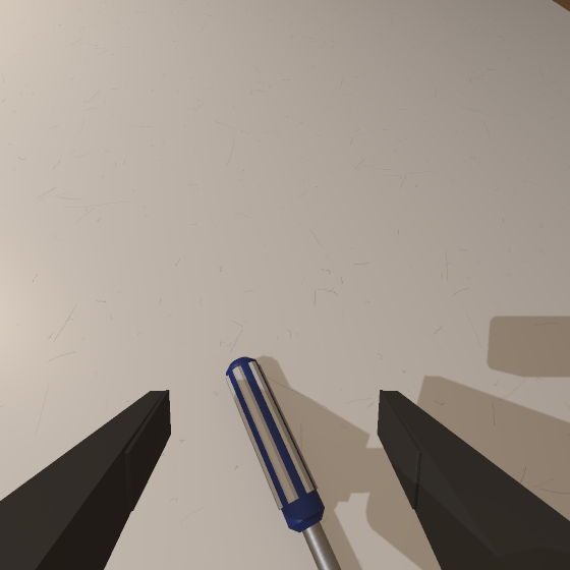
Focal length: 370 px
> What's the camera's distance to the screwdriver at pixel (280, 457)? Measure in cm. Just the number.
14.7
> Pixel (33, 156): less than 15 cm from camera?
no
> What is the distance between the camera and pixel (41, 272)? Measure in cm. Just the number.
20.9
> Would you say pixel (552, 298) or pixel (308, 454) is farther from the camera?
pixel (552, 298)
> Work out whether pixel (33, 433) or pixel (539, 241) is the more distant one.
pixel (539, 241)
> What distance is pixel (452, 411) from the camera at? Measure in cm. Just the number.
17.8
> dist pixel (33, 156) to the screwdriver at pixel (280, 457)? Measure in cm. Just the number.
26.6
